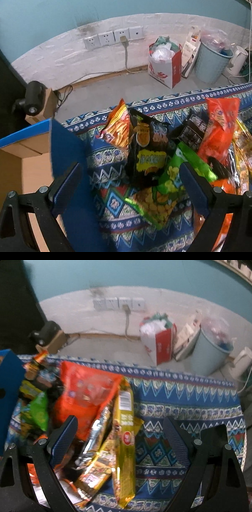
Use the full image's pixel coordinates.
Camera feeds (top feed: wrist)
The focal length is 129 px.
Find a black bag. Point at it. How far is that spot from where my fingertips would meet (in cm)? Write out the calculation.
Where the fingertips would meet: pixel (129, 159), depth ≈ 13.1 cm
Black bag: pixel (147, 150), depth ≈ 17.5 cm
Ahead = object depth − fingertip depth = 17.5 − 13.1 = 4.4 cm
Right of the fingertips ≈ 2.5 cm
Down from the fingertips ≈ -0.1 cm
Total distance = √(ahead² + right² + down²) = √(4.4² + 2.5² + (-0.1)²) = 5.1 cm
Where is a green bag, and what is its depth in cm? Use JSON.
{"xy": [172, 177], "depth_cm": 15.6}
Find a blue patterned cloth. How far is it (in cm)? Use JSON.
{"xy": [107, 159], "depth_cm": 22.1}
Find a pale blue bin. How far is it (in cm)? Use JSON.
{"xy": [212, 62], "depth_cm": 58.9}
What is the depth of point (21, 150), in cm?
21.6
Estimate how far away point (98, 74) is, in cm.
80.3
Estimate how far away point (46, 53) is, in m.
0.537
